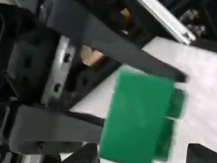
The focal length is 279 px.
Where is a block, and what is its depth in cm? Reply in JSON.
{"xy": [137, 120], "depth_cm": 9.9}
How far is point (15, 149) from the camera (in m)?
0.159
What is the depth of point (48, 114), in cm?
15.7
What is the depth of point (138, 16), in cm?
54.2
